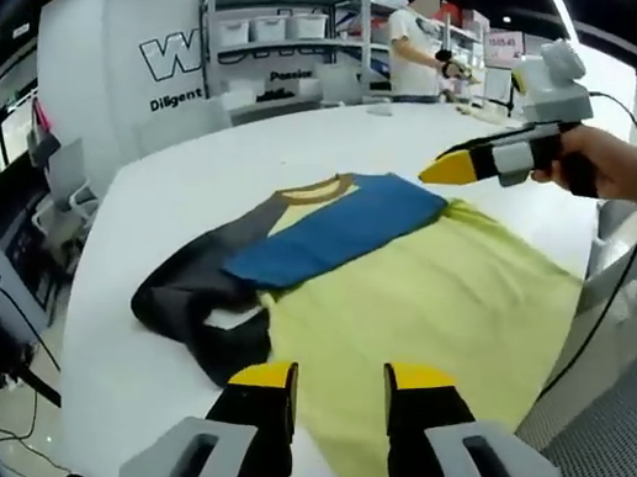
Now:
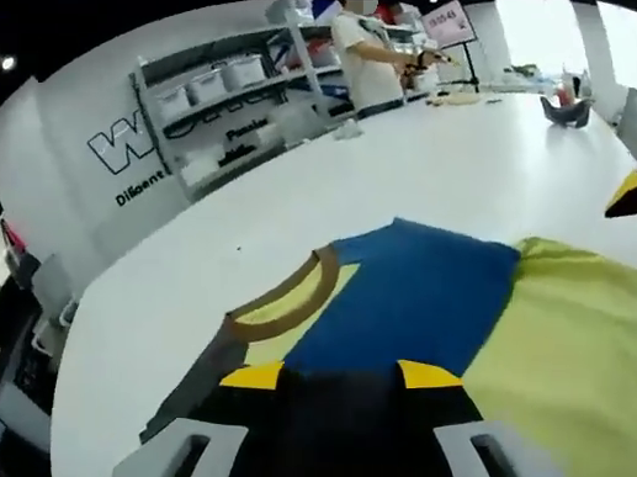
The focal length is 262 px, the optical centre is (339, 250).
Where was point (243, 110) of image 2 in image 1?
[293, 57]
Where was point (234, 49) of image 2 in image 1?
[303, 1]
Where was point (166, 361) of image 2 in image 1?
[223, 209]
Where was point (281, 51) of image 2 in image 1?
[346, 16]
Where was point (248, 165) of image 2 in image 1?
[285, 108]
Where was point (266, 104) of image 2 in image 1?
[316, 58]
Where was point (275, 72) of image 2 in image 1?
[334, 33]
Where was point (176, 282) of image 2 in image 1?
[229, 172]
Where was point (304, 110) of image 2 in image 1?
[349, 76]
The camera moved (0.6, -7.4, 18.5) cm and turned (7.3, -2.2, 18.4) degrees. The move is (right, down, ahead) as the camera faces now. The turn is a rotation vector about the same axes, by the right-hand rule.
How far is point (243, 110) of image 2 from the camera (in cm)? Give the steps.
In image 1: (293, 57)
Lens distortion: too large to triangulate
Estimated depth ≈ 234.3 cm
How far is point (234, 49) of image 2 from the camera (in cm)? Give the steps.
In image 1: (303, 1)
Lens distortion: too large to triangulate
Estimated depth ≈ 189.7 cm
